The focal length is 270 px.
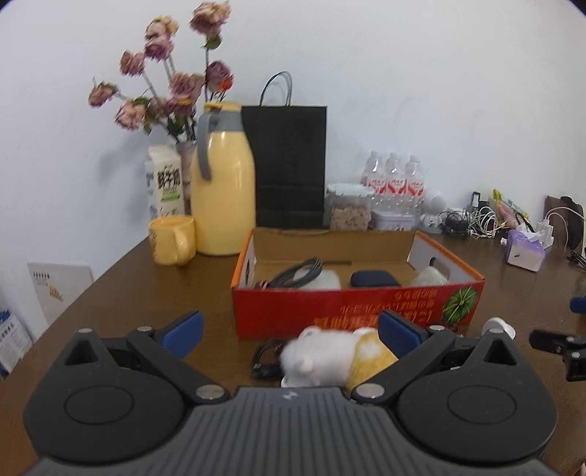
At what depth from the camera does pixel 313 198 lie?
0.667 metres

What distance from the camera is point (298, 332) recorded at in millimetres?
303

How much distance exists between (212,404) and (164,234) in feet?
1.558

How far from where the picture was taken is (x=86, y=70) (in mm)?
581

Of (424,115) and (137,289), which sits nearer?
(137,289)

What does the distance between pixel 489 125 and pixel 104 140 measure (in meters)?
1.301

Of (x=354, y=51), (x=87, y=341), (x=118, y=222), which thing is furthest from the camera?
(x=118, y=222)

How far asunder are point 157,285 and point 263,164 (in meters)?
0.381

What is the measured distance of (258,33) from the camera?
23.87 inches

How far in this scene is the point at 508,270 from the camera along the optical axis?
49.7 centimetres

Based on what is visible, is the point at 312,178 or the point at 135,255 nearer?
the point at 135,255

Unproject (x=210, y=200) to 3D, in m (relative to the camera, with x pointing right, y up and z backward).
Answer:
(-0.158, 0.087, -0.513)

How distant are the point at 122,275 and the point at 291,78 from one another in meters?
0.648

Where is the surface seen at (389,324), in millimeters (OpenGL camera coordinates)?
(48, -39, -124)

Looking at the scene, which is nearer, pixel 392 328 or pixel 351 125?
pixel 392 328

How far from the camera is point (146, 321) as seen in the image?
0.324 meters

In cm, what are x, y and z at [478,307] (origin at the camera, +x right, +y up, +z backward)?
(30.6, -10.2, -36.3)

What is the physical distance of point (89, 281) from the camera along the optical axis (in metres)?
0.824

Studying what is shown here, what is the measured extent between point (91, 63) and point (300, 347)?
1.033 metres

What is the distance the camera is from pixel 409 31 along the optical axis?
604 millimetres

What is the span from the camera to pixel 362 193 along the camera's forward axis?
644 millimetres

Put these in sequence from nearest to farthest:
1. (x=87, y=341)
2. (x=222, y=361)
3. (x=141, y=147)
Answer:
1. (x=87, y=341)
2. (x=222, y=361)
3. (x=141, y=147)

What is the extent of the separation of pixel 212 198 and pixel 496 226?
0.874 metres
